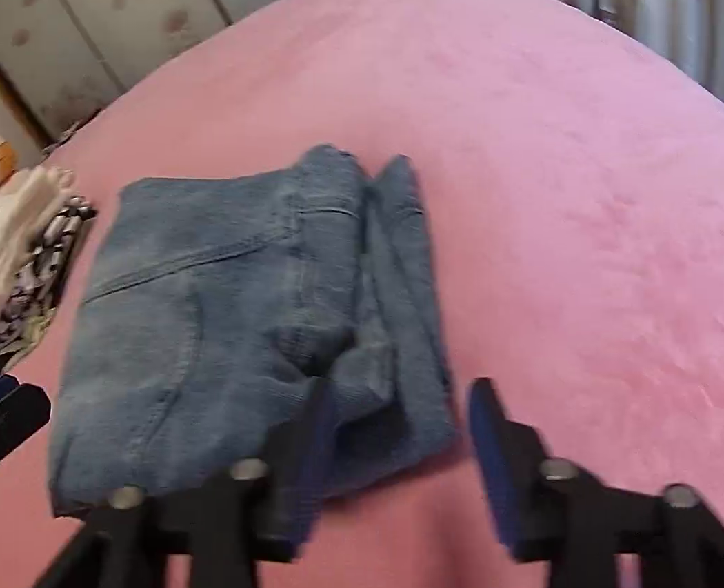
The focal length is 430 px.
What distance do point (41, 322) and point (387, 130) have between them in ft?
1.631

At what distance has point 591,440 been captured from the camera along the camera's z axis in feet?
0.508

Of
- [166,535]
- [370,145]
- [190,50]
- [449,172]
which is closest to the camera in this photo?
[166,535]

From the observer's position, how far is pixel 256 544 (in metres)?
0.064

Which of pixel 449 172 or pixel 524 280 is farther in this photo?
pixel 449 172

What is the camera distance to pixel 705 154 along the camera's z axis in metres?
0.203

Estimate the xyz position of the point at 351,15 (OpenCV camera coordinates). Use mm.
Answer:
(-30, -499, 641)

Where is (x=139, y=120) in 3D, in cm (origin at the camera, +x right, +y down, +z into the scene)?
(-54.7, -40.9, 85.5)

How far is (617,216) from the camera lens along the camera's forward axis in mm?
208

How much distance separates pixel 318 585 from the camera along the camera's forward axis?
0.160 metres

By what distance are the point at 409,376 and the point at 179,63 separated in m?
1.353

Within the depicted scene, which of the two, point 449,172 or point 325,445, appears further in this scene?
point 449,172

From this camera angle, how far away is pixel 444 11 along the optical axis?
18.82 inches

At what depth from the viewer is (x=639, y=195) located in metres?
0.209

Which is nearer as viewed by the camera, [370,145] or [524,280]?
[524,280]

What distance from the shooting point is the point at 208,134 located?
54.1 centimetres

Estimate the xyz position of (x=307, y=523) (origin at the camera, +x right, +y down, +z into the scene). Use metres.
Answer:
(-0.012, 0.045, 0.074)

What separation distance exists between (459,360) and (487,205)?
0.105 m

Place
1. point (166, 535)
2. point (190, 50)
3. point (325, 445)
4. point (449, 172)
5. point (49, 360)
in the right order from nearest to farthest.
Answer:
point (166, 535) < point (325, 445) < point (449, 172) < point (49, 360) < point (190, 50)

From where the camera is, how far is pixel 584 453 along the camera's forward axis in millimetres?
154

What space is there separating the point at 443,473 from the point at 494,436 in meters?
0.100

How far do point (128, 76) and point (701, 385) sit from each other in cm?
249.2

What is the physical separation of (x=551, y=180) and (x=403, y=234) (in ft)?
0.335
